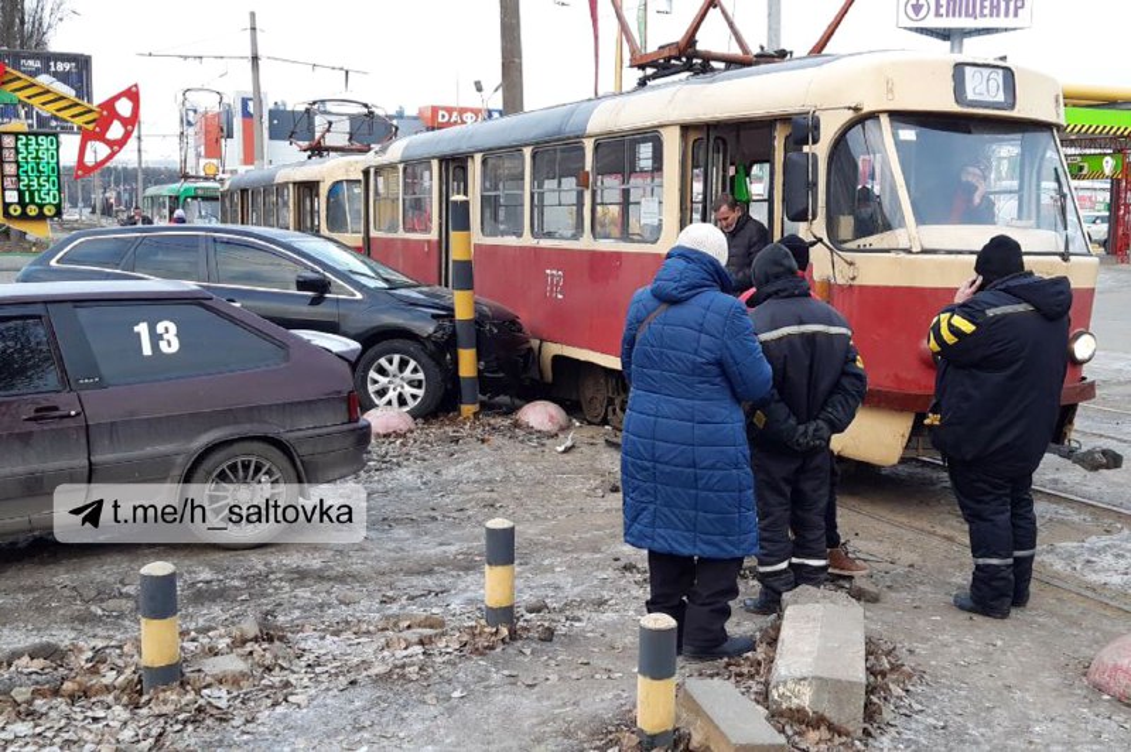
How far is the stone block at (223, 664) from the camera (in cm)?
480.1
